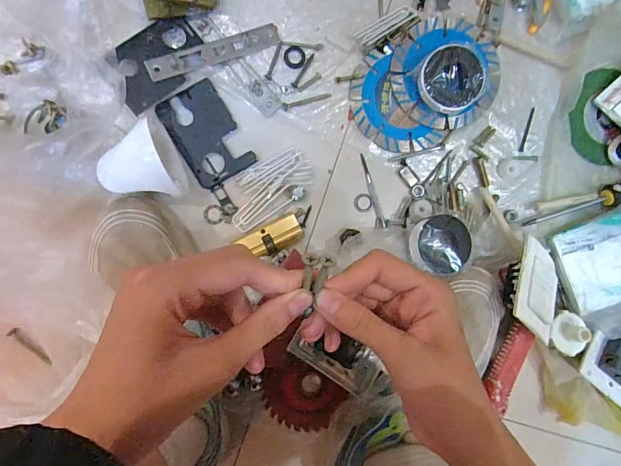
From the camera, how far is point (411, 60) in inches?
15.43

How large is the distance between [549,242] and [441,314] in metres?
0.26

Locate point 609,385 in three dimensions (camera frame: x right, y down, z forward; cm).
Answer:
(31.5, 16.1, 40.2)

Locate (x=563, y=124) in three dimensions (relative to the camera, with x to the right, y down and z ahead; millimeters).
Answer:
(269, -116, 410)

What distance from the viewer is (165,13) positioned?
37.5 cm

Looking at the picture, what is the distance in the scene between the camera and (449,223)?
37.8 centimetres

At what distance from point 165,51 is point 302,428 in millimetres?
392

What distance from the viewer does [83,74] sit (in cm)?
34.0

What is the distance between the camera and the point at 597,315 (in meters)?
0.40

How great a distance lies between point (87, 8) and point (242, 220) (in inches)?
8.28

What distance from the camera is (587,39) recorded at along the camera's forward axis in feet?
1.27

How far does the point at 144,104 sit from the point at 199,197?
0.10 metres

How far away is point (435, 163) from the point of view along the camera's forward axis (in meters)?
0.41

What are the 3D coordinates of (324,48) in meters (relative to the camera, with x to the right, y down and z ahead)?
(0.014, -0.182, 0.393)

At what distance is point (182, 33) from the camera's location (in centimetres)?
37.7

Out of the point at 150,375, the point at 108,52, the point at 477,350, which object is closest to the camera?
the point at 150,375

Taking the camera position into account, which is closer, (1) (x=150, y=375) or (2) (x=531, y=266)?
(1) (x=150, y=375)

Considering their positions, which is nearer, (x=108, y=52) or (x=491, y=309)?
(x=108, y=52)

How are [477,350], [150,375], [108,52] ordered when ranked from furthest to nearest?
[477,350]
[108,52]
[150,375]

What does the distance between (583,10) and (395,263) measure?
1.183ft

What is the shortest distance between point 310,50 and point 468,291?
0.922ft

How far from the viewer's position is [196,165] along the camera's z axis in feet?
1.28
